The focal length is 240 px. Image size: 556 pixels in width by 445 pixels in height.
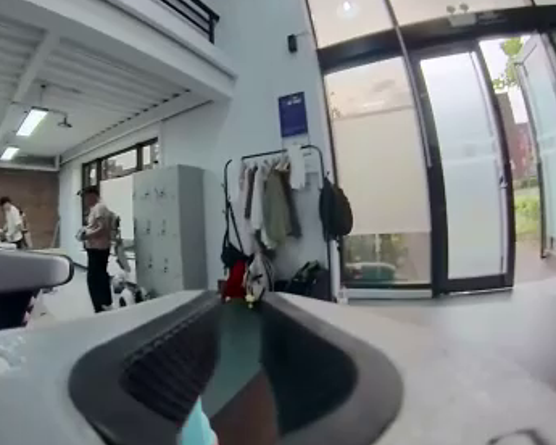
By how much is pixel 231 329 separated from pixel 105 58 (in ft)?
8.932

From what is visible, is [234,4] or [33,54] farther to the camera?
[234,4]

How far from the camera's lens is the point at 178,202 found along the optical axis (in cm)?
245.7

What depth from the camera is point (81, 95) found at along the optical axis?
85.48 inches

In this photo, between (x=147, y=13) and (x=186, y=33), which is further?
(x=186, y=33)

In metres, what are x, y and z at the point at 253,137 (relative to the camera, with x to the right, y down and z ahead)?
(-0.246, -0.891, 2.468)

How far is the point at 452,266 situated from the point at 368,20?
2.658 metres

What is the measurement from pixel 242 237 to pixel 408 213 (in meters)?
1.618

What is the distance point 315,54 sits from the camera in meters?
2.205

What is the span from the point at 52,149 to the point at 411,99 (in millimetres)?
6332

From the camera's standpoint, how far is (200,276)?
2.793 m

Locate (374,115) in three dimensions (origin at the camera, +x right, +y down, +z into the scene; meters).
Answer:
(1.000, -1.035, 2.251)

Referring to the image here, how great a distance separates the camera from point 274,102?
2323 mm

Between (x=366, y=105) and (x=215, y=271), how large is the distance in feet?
8.146

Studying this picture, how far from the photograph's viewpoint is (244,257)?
7.831ft

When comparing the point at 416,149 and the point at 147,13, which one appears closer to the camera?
the point at 147,13

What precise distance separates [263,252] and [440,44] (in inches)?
106.07

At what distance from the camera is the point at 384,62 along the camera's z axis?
210.9 centimetres

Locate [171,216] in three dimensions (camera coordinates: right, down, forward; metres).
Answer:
(-1.150, -0.035, 2.514)

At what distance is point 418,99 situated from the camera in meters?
2.015

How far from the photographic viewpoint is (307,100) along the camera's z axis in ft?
7.212
